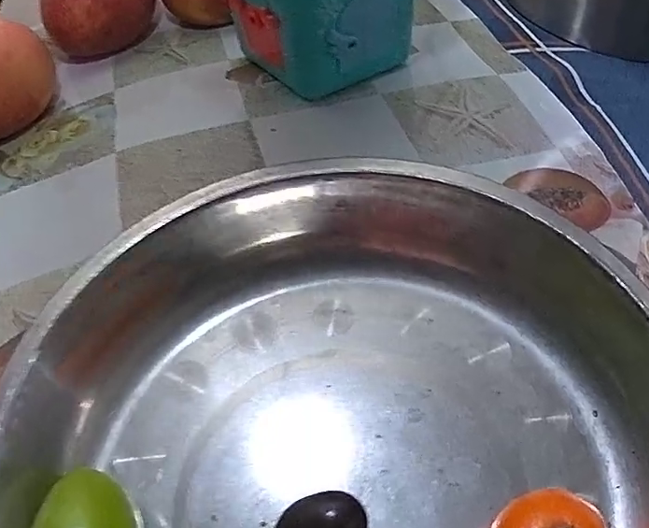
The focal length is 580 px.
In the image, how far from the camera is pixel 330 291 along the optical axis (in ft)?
0.688

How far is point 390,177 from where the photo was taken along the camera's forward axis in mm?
202

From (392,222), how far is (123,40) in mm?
227

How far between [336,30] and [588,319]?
0.165m

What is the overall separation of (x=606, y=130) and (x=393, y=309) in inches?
6.34

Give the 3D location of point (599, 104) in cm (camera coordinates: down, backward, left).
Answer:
(-9.3, -27.8, -14.6)

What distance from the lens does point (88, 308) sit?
0.182 meters

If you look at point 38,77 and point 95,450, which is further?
point 38,77

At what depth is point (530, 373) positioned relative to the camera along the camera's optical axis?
0.187 metres

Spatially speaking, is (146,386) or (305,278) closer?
(146,386)

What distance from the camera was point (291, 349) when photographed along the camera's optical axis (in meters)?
0.198

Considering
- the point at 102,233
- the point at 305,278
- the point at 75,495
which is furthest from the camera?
the point at 102,233

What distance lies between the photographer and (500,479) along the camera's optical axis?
0.167 m

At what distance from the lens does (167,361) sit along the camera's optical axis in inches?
7.72

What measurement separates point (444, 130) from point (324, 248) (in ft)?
0.318

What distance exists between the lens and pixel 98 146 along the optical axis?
0.889 feet

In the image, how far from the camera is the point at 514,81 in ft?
0.938

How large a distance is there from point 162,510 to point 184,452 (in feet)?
0.069

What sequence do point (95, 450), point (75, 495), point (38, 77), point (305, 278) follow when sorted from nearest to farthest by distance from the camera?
point (75, 495) < point (95, 450) < point (305, 278) < point (38, 77)

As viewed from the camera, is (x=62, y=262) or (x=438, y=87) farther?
(x=438, y=87)

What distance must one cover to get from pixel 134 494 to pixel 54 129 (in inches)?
8.26

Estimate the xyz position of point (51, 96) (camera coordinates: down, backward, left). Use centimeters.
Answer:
(-10.4, -29.6, 15.3)

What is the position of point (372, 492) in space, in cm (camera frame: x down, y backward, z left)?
(7.1, -16.8, -1.5)
